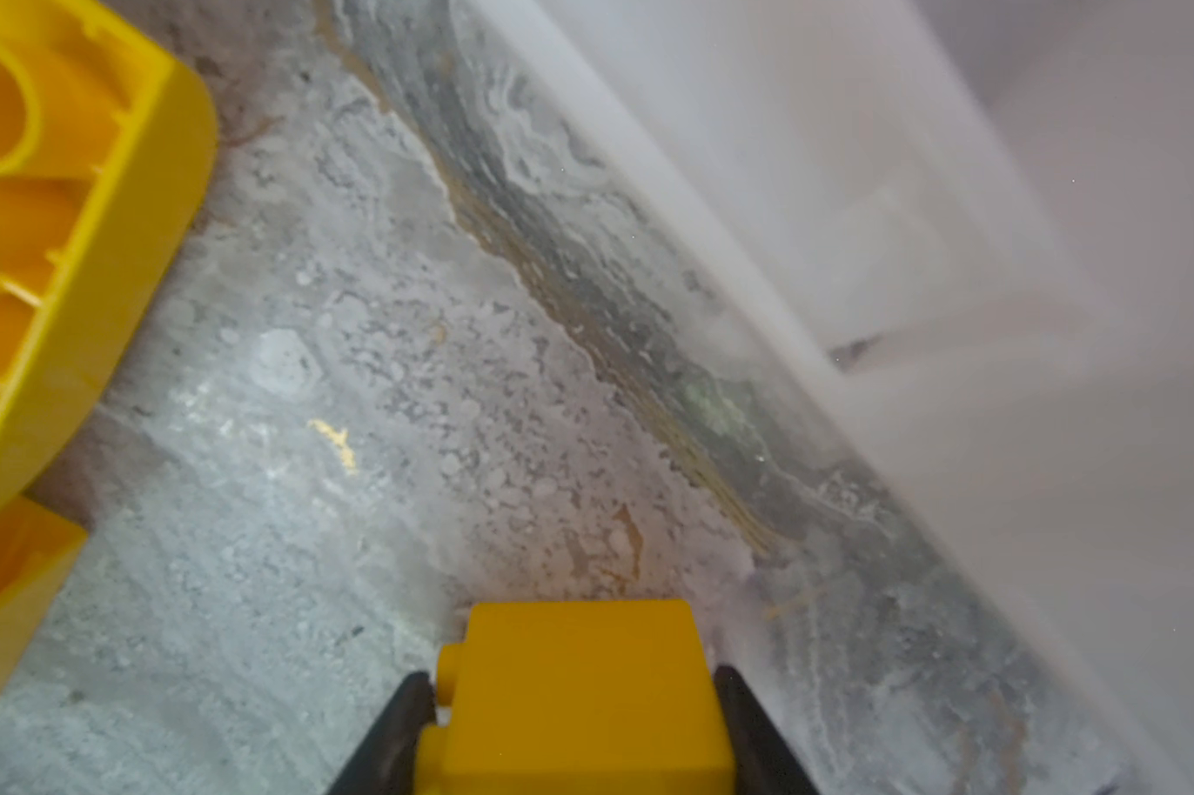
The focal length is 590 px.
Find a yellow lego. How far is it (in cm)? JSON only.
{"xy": [575, 775], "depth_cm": 7.3}
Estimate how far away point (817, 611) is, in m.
0.109
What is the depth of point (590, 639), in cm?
9.4
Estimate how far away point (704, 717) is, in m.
0.081
